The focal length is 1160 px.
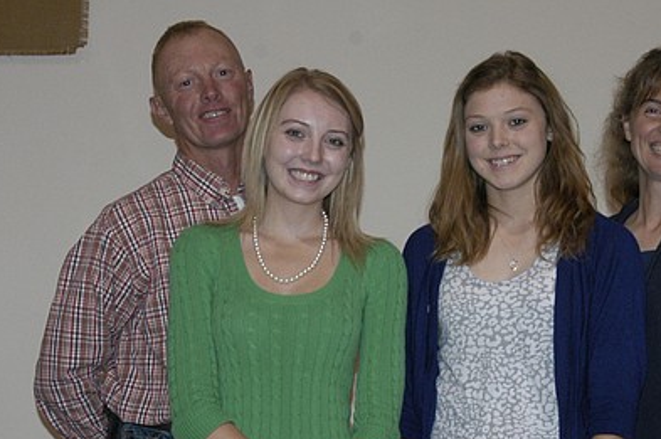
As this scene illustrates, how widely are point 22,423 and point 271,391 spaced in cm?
170

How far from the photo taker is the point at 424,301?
6.61 feet

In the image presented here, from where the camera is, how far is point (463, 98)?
6.83 ft

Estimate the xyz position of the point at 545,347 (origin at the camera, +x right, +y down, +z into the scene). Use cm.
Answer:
(36, 21, 191)

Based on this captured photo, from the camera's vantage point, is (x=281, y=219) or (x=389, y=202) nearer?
(x=281, y=219)

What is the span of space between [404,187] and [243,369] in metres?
1.51

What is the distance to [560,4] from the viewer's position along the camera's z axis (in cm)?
331

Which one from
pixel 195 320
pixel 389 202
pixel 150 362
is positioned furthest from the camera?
pixel 389 202

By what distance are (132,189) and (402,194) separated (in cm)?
78

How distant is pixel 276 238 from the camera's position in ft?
6.61

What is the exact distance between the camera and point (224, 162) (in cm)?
257

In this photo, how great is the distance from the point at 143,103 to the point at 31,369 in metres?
0.82

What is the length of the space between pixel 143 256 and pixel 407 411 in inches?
26.9

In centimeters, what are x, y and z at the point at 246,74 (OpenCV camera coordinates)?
(-19, -33, 270)

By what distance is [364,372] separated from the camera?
192 centimetres

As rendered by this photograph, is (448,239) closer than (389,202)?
Yes

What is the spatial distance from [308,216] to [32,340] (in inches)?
63.7

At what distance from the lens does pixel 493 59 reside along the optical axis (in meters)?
2.07

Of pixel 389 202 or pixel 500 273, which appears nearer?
pixel 500 273

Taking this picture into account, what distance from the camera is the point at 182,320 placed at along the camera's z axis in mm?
1930

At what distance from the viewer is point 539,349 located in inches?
75.1

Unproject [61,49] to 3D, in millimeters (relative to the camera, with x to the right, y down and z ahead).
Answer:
(-763, -483, 3407)

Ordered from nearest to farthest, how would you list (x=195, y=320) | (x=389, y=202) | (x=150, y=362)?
1. (x=195, y=320)
2. (x=150, y=362)
3. (x=389, y=202)
